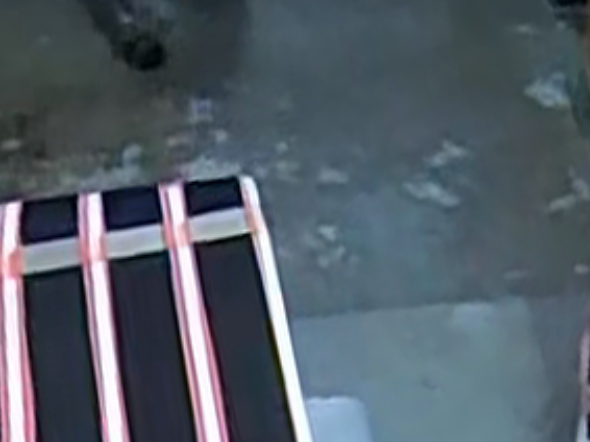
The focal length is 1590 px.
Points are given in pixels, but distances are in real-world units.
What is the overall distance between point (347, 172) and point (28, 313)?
4.376 feet

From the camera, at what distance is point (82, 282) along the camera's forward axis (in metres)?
0.684

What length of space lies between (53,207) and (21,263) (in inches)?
2.04

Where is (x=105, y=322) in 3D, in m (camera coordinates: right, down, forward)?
(-0.079, 0.042, 0.685)

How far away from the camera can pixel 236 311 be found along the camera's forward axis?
68.2 centimetres

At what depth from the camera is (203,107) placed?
2.060 m

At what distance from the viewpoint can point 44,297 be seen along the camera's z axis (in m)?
0.685

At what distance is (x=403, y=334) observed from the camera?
64.62 inches

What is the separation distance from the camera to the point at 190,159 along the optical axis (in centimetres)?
211.9

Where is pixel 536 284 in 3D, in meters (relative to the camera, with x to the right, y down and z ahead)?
(0.278, 0.074, 1.820)

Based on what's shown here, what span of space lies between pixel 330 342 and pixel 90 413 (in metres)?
0.922

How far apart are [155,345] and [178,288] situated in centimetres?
3.5

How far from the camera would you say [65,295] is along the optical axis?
68.6 cm

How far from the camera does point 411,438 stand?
1.573 meters

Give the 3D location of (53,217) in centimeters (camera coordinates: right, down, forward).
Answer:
(-10.4, -0.2, 70.7)

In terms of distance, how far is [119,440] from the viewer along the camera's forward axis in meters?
0.708
